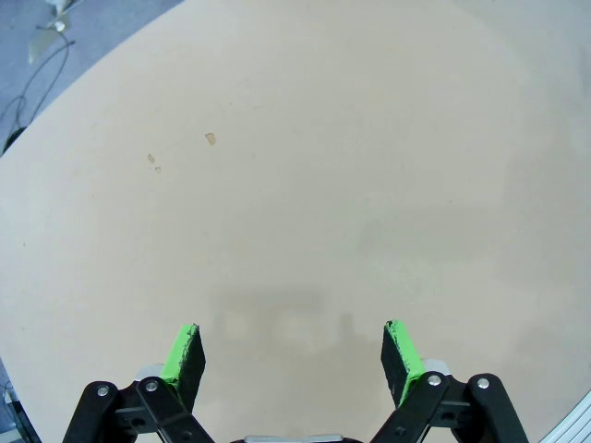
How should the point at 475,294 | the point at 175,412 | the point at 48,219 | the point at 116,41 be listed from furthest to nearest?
1. the point at 116,41
2. the point at 48,219
3. the point at 475,294
4. the point at 175,412

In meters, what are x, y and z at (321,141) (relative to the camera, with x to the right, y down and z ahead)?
(0.022, -0.068, 0.265)

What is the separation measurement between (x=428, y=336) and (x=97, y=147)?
1.142ft

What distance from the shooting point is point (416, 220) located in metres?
0.25

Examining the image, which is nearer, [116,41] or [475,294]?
[475,294]

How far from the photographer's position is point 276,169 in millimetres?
266

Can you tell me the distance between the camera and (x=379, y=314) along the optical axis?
23.8 cm

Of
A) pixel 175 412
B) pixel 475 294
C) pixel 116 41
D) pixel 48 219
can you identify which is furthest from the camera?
pixel 116 41

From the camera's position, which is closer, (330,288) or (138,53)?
(330,288)

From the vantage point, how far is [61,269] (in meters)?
0.28

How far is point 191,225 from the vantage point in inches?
10.49

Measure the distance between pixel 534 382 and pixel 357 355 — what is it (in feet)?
0.54

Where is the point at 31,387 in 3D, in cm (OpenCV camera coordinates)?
(-29.5, 18.1, 25.9)

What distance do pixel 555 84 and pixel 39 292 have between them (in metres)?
0.58

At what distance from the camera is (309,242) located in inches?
9.97

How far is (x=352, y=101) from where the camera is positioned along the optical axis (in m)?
0.27

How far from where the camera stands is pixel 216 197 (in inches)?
10.54

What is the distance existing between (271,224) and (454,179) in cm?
15.2

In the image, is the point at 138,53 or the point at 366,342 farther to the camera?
the point at 138,53

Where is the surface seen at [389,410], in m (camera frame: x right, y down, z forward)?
(0.073, 0.143, 0.225)

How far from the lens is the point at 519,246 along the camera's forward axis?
232 mm

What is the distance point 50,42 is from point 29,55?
0.695 feet

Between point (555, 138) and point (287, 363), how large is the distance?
0.31 m
